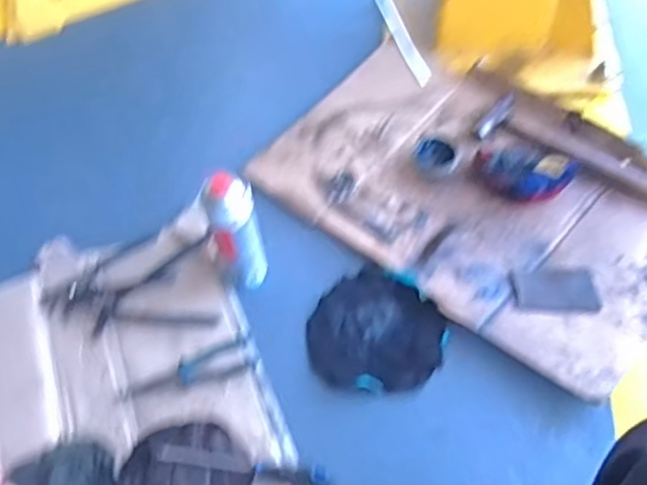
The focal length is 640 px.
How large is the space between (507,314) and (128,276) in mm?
571

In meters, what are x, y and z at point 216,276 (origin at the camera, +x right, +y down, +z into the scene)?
(-0.165, 0.053, 0.987)

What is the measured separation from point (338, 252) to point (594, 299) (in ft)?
1.206

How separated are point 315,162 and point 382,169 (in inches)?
4.58

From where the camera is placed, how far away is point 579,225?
1011 mm

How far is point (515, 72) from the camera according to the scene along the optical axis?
1.189m

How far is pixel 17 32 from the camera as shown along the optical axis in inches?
32.75

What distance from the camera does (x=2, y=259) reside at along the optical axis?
106.2 cm

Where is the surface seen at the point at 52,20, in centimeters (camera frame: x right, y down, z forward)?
(-36.3, -29.7, 84.0)

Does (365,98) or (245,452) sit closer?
(245,452)

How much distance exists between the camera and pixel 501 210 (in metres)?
1.041

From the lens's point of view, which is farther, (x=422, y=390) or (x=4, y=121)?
(x=4, y=121)

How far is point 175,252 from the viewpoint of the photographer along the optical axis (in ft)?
3.338

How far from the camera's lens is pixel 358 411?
0.861 m

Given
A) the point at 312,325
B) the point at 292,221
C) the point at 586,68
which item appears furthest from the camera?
the point at 586,68

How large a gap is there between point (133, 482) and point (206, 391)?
0.146 m

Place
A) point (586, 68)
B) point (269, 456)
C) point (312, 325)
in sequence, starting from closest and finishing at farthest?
point (269, 456)
point (312, 325)
point (586, 68)

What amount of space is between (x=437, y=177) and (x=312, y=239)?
0.779ft

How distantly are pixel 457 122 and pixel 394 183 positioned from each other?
0.553ft

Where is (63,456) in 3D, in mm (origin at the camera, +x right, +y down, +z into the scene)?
(-343, 283, 837)

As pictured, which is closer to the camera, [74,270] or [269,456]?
[269,456]

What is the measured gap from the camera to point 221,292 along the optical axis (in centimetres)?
97.8

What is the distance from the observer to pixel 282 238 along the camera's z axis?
3.364 ft
